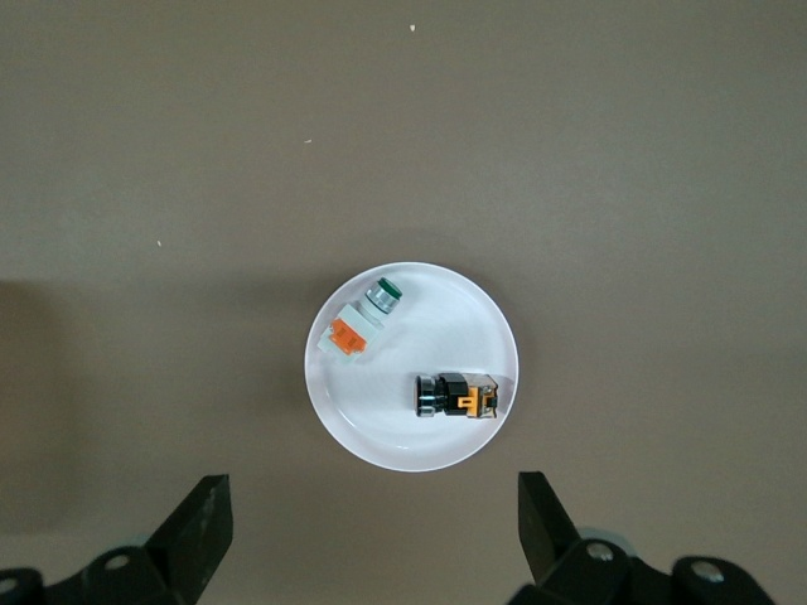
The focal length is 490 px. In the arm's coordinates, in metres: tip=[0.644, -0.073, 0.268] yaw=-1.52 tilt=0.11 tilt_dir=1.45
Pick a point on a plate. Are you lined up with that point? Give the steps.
Plate: at (447, 327)
Going straight down, the gripper lands at: (425, 341)
Offset right in the image ≈ 0.019 m
Offset up in the image ≈ 0.013 m
Image right, in the arm's axes = (cos(yaw), sin(yaw)) = (cos(-1.52), sin(-1.52)) = (0.051, -0.999)
Image up, in the arm's axes = (-sin(yaw), cos(yaw)) = (0.999, 0.051)
Move = offset right × image right + offset up × image up = 0.019 × (0.051, -0.999) + 0.013 × (0.999, 0.051) = (0.014, -0.018) m
Goal = tip + move = (0.644, -0.073) + (0.014, -0.018) = (0.658, -0.091) m
Length of the move = √(0.014² + (-0.018)²) = 0.023 m
Lined up (within 0.02 m)? 0.023 ≥ 0.02, so no
